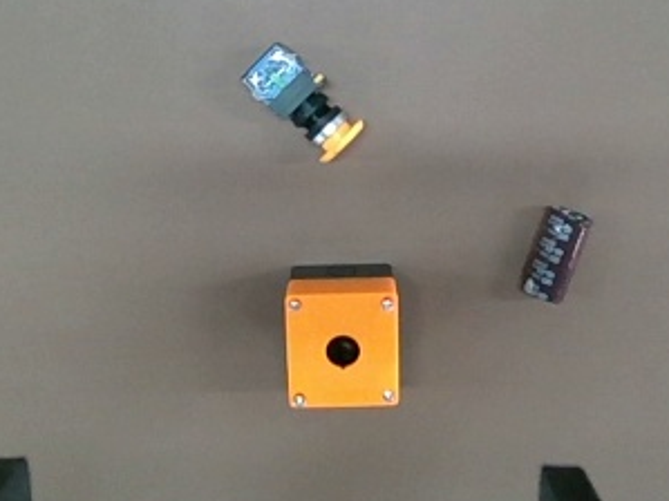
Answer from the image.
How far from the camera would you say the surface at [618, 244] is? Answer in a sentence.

It's 0.607 meters away.

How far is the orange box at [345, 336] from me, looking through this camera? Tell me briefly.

Roughly 0.567 meters from the viewpoint.

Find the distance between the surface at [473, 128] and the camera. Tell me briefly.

Roughly 0.583 meters from the viewpoint.

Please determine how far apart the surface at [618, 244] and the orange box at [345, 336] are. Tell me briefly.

Approximately 0.205 meters.

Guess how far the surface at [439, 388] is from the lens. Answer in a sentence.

I'd estimate 0.640 meters.

